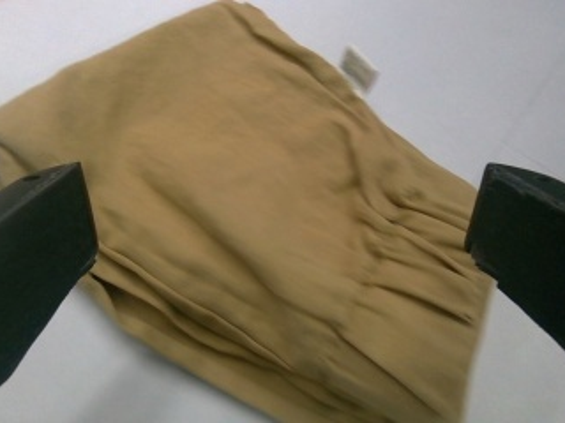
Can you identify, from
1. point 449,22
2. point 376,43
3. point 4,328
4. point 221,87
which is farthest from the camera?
point 449,22

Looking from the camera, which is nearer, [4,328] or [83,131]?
[4,328]

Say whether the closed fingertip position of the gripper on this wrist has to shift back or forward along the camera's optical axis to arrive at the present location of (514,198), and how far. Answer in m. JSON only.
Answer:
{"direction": "back", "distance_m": 0.028}

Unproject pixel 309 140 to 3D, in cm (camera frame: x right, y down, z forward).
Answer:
(1.3, -3.6, 19.5)

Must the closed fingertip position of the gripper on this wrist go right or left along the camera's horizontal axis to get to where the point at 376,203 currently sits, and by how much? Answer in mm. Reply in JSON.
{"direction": "right", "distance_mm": 47}

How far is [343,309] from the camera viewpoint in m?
0.13

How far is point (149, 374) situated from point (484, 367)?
0.14 meters

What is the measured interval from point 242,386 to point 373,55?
0.24m

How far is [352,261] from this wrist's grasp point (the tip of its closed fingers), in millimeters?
60

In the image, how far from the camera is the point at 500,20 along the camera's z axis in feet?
1.12

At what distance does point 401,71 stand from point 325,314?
208mm

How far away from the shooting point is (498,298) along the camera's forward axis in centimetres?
18.5

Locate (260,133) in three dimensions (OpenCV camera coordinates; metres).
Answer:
(-0.012, -0.040, 0.195)

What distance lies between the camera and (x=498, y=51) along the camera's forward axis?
0.31 m

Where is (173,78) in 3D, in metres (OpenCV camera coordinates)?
(-0.060, -0.073, 0.206)

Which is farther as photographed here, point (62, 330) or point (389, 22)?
point (389, 22)

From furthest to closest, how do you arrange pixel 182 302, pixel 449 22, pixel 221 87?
pixel 449 22
pixel 221 87
pixel 182 302

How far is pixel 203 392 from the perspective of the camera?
0.14 metres

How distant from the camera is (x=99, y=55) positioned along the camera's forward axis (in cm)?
18.9

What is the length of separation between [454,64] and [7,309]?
0.31 metres

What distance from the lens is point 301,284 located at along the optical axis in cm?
13.2

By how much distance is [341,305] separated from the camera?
0.429 feet

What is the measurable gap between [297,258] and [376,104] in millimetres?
145

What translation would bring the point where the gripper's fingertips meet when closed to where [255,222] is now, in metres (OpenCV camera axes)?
(-0.007, 0.009, 0.046)

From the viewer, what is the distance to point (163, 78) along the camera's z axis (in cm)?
20.3

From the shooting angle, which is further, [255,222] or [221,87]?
[221,87]

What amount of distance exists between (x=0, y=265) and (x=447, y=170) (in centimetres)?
22.1
